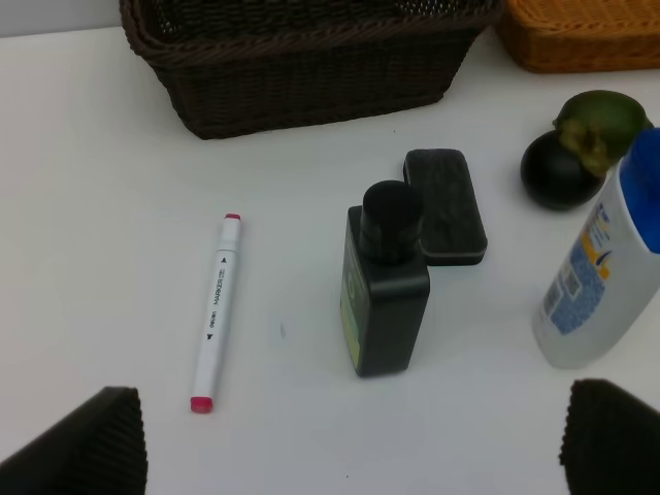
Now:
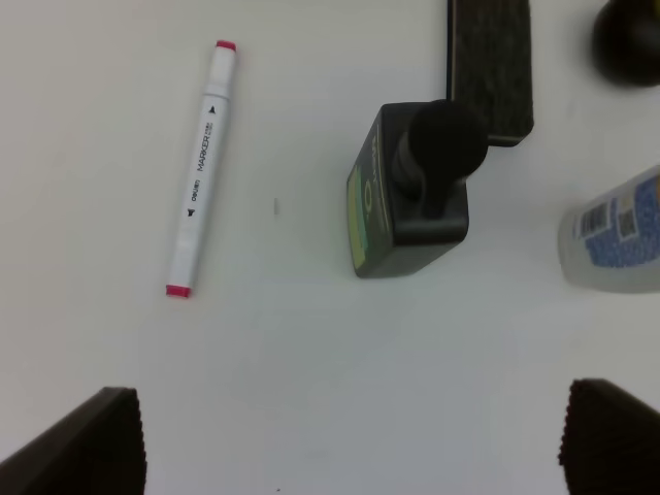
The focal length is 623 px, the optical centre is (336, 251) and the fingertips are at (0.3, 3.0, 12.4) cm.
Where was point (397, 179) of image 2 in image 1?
[366, 250]
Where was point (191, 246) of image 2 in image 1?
[211, 363]
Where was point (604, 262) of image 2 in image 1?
[569, 327]
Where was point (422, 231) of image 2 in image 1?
[392, 290]
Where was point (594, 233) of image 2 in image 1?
[554, 307]
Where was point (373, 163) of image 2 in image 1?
[349, 255]
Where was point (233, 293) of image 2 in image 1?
[251, 402]
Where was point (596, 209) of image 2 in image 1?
[550, 288]
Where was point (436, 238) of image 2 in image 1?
[405, 295]
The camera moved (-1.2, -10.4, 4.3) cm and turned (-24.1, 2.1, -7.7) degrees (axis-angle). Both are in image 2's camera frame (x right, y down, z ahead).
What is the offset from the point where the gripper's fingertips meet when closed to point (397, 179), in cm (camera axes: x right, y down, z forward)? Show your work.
Same point in image 1: (366, 250)
Lens distortion: small
Without the rotation = (366, 250) rotated by (24.1, -2.1, 7.7) degrees = (363, -25)
Disparity in y = -25 - 179 = -204 px
Pixels from centre = -25 - 251 = -276 px
Depth = (focal length · move down - pixels from centre · move ahead) / disparity = (623 · (-10.4) - (-276) · 4.3) / (-204) = (-6479.2 - (-1186.8)) / (-204) = -5292.4 / (-204) = 25.9 cm
Right of the camera = (x - centre x) · depth / focal length = (397 - 336) · 25.9 / 623 = 2.5 cm
Down from the camera = (y - centre y) · depth / focal length = (179 - 251) · 25.9 / 623 = -3.0 cm
Offset = (right, down, depth) - fingertips = (2.5, -3.0, 25.9) - (0.3, 3.0, 12.4) = (2.2, -6.0, 13.5) cm
Between the fingers? no
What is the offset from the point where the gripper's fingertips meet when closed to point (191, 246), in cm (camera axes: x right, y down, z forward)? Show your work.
Same point in image 1: (211, 363)
Lens distortion: small
Without the rotation = (211, 363) rotated by (24.1, -2.1, 7.7) degrees = (188, 77)
Disparity in y = 77 - 246 = -169 px
Pixels from centre = 77 - 251 = -174 px
Depth = (focal length · move down - pixels from centre · move ahead) / disparity = (623 · (-10.4) - (-174) · 4.3) / (-169) = (-6479.2 - (-748.2)) / (-169) = -5731 / (-169) = 33.9 cm
Right of the camera = (x - centre x) · depth / focal length = (191 - 336) · 33.9 / 623 = -7.9 cm
Down from the camera = (y - centre y) · depth / focal length = (246 - 251) · 33.9 / 623 = -0.3 cm
Offset = (right, down, depth) - fingertips = (-7.9, -0.3, 33.9) - (0.3, 3.0, 12.4) = (-8.2, -3.3, 21.5) cm
Between the fingers? no
